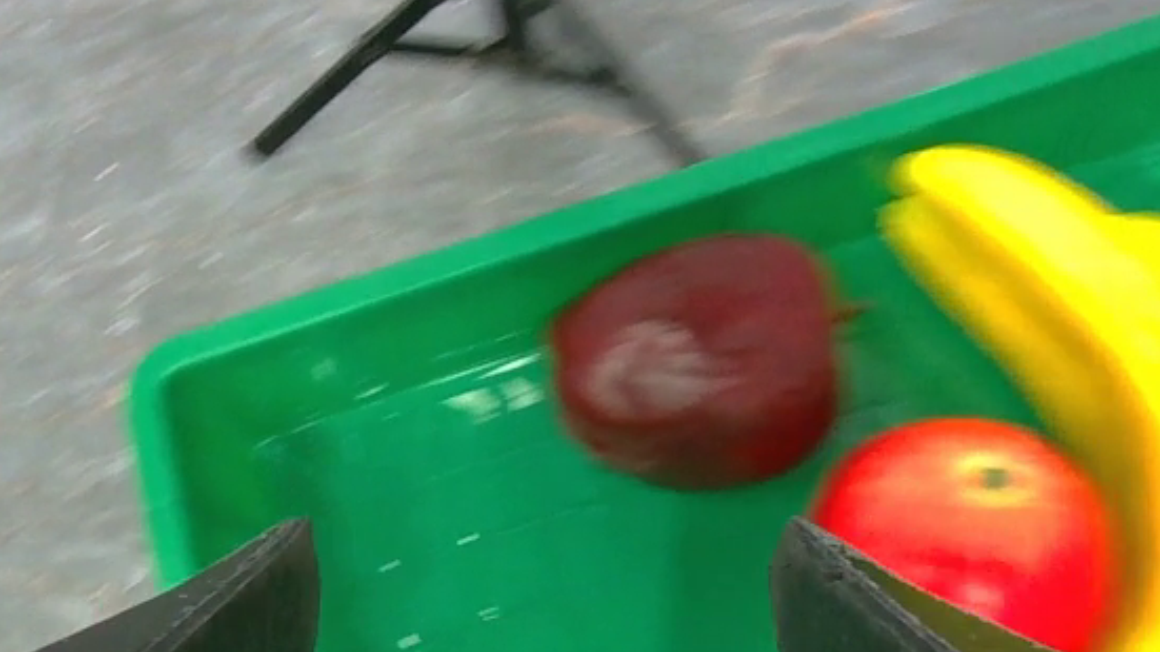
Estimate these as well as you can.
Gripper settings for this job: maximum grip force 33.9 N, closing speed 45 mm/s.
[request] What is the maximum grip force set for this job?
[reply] The maximum grip force is set to 33.9 N.
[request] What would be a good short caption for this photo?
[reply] A gripper reaches over a tray holding some fruit.
[request] How wide is the dark maroon fruit near [697, 358], for grasping purposes? A rough figure will do.
[reply] 8 cm
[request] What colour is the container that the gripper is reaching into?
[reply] The container is green.
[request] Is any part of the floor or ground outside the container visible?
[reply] Yes, it is.
